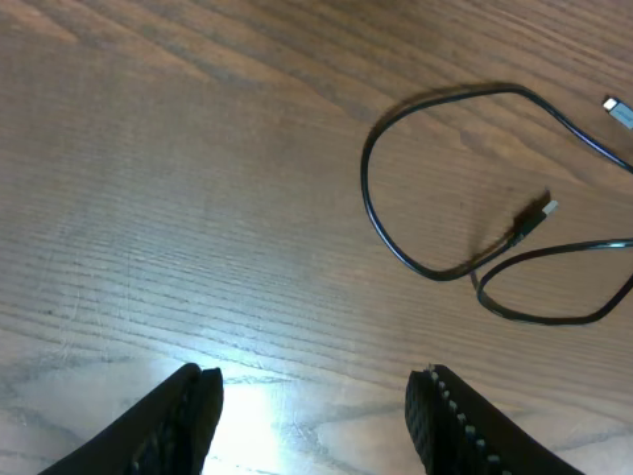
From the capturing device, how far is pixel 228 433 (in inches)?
11.67

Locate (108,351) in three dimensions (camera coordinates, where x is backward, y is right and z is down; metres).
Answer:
(-0.272, -0.133, 0.073)

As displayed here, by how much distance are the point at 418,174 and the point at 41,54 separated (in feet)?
0.774

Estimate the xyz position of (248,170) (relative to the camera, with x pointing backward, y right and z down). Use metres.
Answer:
(-0.268, -0.042, -0.042)

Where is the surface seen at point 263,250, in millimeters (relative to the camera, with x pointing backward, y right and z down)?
(-278, -35, 8)

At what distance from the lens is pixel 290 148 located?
0.270 meters

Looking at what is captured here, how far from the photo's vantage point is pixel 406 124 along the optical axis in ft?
0.920

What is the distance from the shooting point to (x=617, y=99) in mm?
303

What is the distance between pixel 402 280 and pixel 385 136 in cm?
9.9

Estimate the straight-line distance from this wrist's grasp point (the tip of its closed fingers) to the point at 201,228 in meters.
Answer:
0.192

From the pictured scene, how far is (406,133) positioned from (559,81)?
0.117m

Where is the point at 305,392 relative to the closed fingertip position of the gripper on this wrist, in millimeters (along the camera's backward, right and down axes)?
(-206, -7, 75)

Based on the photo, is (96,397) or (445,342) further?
(445,342)

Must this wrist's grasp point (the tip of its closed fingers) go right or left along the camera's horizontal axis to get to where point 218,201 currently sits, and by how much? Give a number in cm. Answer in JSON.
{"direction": "left", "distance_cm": 6.0}

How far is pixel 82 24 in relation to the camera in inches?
9.37

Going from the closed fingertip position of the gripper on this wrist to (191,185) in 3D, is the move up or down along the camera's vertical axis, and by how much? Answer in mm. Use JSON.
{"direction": "up", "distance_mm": 66}

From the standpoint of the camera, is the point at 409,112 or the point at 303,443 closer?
the point at 409,112

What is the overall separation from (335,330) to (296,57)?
180 mm

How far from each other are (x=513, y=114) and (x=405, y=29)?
94 millimetres

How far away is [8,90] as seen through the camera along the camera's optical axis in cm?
23.7

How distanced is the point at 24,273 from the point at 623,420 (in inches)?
18.29

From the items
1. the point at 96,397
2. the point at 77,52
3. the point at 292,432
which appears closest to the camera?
the point at 77,52

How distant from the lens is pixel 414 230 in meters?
0.294

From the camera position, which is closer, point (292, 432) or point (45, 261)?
point (45, 261)

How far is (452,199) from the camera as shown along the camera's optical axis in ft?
0.970

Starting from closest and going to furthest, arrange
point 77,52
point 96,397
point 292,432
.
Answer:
point 77,52, point 96,397, point 292,432

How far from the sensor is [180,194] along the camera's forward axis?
263 mm
